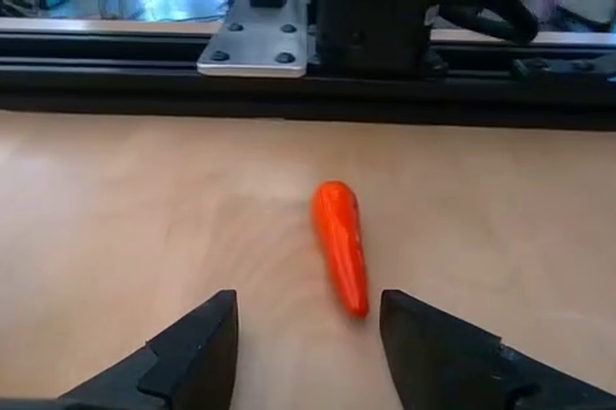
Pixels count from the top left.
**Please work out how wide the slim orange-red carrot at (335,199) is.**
Around 1.2 cm, I'd say.

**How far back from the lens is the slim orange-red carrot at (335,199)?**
It's roughly 14.1 cm from the lens.

